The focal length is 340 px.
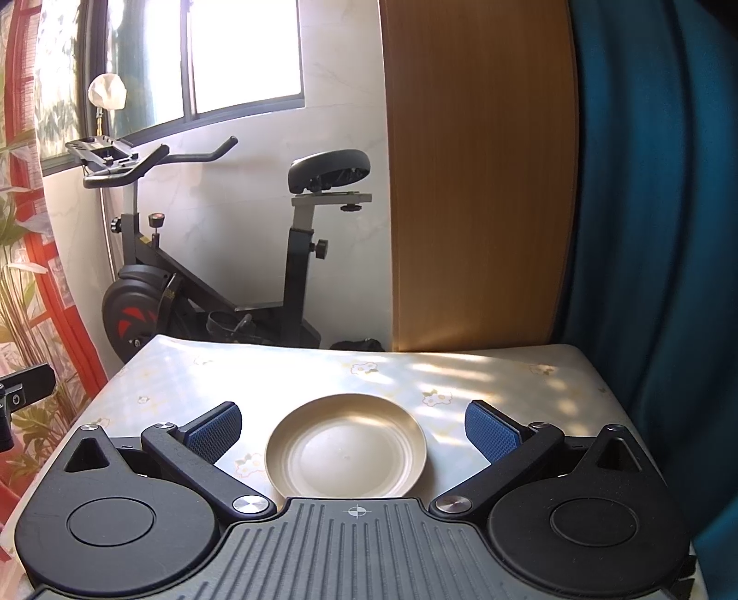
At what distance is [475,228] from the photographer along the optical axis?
51.3cm

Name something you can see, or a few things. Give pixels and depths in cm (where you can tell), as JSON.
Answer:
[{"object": "blue curtain", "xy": [654, 230]}, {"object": "black exercise bike", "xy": [297, 279], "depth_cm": 94.2}, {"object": "empty beige plate", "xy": [345, 447], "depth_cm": 42.4}, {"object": "wooden panel", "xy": [479, 184], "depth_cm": 47.6}]

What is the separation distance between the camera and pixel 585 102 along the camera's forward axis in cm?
37.6

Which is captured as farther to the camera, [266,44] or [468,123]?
[266,44]

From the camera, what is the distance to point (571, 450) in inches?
3.01

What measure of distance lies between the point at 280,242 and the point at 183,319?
435 mm

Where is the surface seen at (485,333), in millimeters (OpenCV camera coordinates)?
(245, 19, 609)

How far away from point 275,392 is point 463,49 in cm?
60.7

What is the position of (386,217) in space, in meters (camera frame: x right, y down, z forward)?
(0.111, -0.350, 1.116)

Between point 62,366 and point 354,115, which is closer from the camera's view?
point 62,366

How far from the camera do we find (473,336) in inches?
24.20

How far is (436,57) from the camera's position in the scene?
0.381 meters

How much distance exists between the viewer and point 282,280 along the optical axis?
1269mm

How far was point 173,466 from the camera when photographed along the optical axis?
0.067 m

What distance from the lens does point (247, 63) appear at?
3.231 feet

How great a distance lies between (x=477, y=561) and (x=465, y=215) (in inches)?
20.82

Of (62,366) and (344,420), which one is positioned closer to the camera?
(344,420)

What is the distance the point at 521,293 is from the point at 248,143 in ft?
3.197
